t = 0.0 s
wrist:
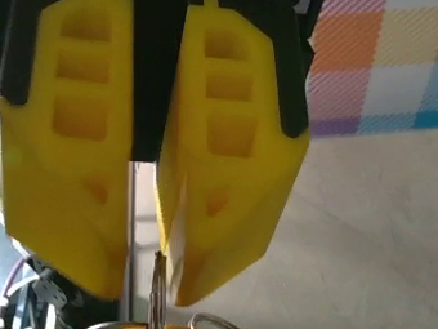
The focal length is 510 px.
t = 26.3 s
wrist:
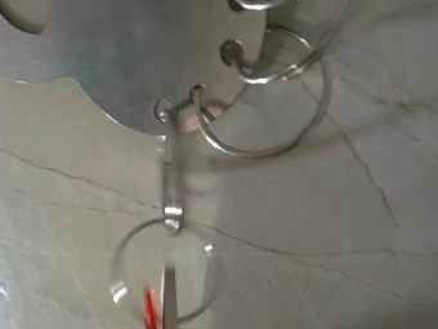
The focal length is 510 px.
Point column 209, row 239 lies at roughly 10.0 centimetres from the camera.
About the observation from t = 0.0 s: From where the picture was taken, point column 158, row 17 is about 13.4 centimetres away.
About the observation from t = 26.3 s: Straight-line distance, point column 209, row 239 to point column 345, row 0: 4.9 centimetres.
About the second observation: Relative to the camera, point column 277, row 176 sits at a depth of 9.2 centimetres.
